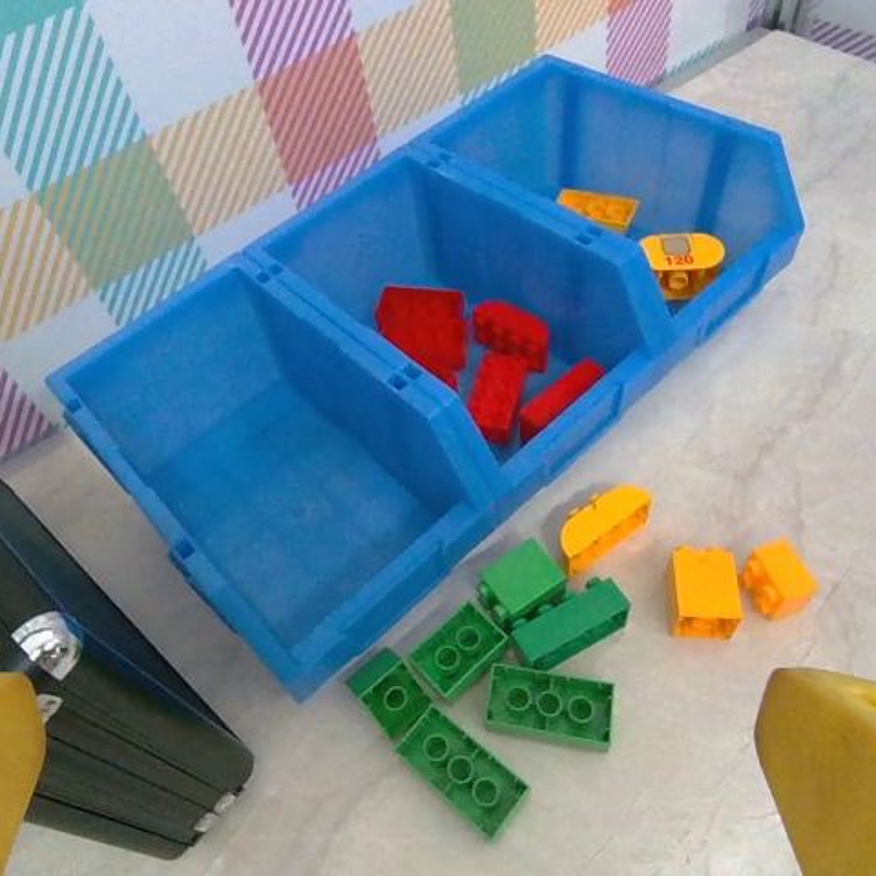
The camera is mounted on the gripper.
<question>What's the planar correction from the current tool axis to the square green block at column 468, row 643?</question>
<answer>right 0.044 meters, down 0.210 meters</answer>
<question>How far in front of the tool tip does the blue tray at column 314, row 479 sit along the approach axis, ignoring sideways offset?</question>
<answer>about 0.369 meters</answer>
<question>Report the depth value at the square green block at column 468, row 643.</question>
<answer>about 0.407 meters</answer>
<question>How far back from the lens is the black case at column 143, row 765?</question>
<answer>about 0.288 meters</answer>
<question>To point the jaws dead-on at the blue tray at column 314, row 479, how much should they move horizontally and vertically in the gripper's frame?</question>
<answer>left 0.053 meters, down 0.171 meters</answer>
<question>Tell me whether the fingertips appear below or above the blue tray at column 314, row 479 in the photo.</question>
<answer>below</answer>
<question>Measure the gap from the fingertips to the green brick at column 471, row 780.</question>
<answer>about 0.306 meters</answer>
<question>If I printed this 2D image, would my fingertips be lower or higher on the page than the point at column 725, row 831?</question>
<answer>higher</answer>
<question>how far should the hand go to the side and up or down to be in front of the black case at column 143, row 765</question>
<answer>left 0.101 meters, down 0.172 meters</answer>
